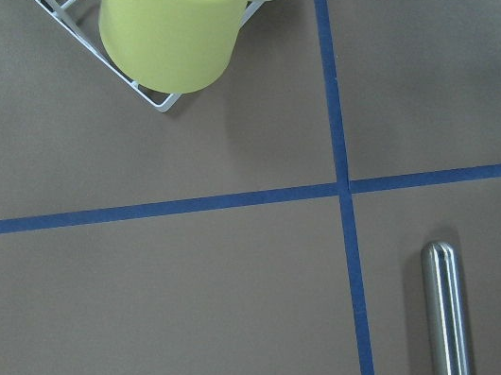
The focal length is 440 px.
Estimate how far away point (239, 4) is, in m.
0.201
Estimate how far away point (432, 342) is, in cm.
31.8
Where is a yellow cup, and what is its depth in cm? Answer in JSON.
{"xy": [168, 29], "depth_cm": 20.0}
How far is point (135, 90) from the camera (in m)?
0.327
